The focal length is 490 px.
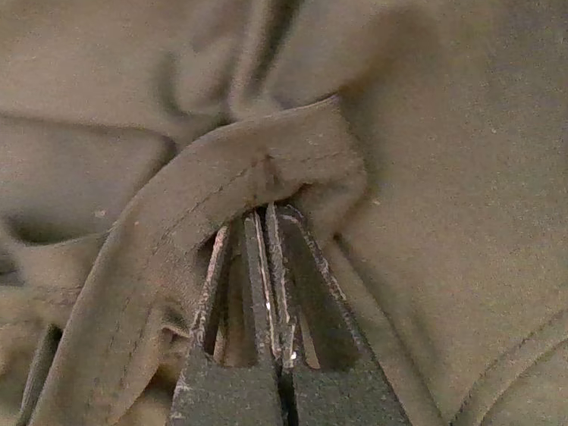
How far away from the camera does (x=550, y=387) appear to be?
0.431 ft

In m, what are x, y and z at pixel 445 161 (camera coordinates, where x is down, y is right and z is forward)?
(-0.013, 0.039, 0.127)

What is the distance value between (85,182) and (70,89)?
28mm

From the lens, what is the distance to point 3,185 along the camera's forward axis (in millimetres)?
146

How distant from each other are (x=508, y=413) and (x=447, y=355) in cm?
2.1

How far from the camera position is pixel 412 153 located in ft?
0.417

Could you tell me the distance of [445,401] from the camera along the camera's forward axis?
0.137 metres

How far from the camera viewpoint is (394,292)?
0.134 meters

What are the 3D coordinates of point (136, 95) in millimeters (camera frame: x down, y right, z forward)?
(-32, -41, 132)

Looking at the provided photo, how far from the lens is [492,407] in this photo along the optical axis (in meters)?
0.135

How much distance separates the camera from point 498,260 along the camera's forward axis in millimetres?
128

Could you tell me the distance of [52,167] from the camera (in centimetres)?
14.4

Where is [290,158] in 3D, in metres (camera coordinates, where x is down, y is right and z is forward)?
(-0.013, 0.001, 0.121)

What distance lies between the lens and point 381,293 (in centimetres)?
13.4
